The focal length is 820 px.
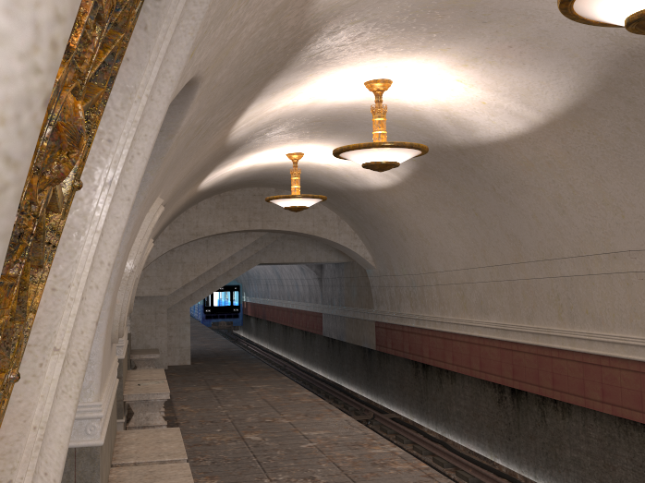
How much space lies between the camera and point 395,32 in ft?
22.2

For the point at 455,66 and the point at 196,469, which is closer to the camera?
the point at 455,66

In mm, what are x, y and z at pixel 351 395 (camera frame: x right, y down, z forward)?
(729, 3868, 20739)

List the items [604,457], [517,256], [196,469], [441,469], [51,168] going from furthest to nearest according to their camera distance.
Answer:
[441,469] → [517,256] → [604,457] → [196,469] → [51,168]

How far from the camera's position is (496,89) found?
8.28 metres

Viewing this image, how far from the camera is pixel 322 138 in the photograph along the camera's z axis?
1193 centimetres

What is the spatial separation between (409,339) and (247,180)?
4620 millimetres

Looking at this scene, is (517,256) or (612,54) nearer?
(612,54)

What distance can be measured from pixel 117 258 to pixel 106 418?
4.67ft

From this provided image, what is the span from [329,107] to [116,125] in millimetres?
8634

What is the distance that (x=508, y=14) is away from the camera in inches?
254

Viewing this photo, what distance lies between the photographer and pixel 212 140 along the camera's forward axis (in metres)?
7.89

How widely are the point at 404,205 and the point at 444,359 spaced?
2934 mm

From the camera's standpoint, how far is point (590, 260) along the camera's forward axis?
9698 mm

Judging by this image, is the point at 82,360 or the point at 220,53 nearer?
the point at 82,360

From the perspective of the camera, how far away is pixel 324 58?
701 centimetres

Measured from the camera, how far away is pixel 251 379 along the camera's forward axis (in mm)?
16570

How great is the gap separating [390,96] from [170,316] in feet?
39.2

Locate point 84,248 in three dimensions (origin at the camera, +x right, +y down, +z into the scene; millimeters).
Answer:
(-363, 11, 1248)

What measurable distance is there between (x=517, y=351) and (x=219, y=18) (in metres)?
10.00

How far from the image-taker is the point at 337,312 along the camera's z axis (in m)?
22.8

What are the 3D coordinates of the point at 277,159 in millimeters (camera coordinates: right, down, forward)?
(-758, -1391, 13800)

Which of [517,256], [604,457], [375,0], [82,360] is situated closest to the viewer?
[82,360]
